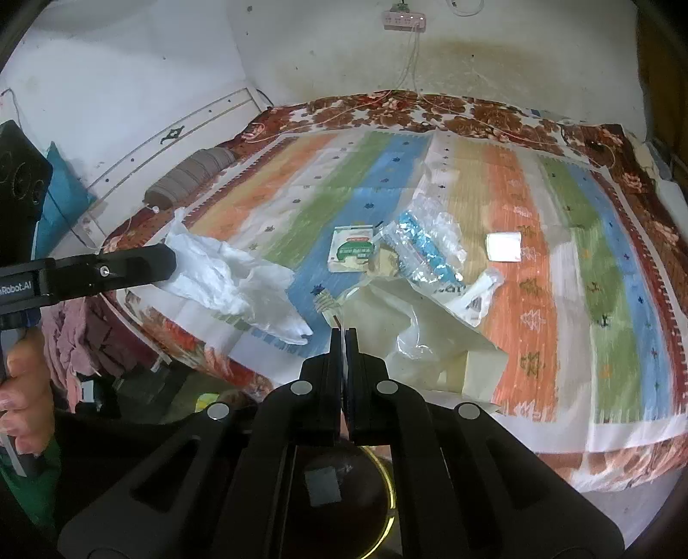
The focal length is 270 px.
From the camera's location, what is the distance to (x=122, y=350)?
0.62m

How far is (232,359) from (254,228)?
319 mm

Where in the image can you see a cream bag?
(422, 336)

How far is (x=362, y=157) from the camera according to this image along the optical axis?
719 mm

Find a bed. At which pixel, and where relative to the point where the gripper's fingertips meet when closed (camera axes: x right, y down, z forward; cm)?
(538, 301), offset (29.8, 0.7, 19.0)

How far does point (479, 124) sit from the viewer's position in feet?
2.56

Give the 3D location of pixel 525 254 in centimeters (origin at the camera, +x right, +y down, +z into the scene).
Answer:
(31.8, -3.2, 37.7)

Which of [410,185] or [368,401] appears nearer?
[368,401]

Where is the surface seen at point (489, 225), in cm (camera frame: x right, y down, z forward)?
(27.7, -8.8, 43.5)

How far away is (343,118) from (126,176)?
980 mm

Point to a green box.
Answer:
(351, 254)

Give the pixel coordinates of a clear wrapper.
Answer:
(426, 245)

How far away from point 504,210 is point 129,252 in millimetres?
583

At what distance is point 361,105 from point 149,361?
4.446ft

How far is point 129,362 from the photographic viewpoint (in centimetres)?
64.1

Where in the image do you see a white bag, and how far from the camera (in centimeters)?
(232,284), 13.4 centimeters

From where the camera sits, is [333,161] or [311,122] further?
[311,122]

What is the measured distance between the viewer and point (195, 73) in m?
0.92

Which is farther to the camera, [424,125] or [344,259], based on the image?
[424,125]

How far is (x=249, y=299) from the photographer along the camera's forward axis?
0.14m

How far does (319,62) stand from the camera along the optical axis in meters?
1.02

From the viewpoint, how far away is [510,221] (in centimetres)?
43.6
